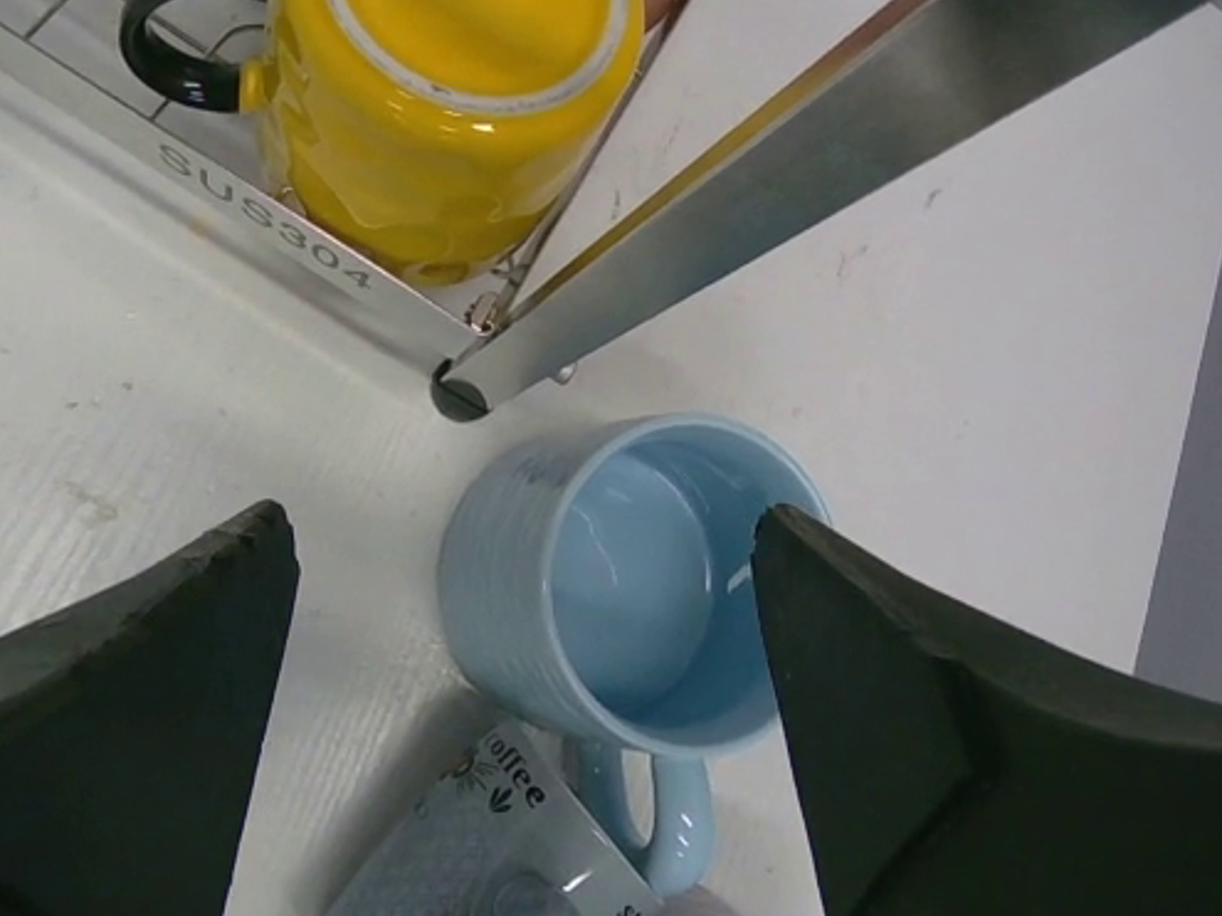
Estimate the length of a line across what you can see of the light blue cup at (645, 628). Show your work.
Real size ≈ 10.0 cm
Edges: (540, 721), (810, 484)
Size in the image = √((810 − 540)² + (721 − 484)²) = 359 px
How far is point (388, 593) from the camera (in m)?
0.31
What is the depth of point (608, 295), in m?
0.22
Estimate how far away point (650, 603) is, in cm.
32.9
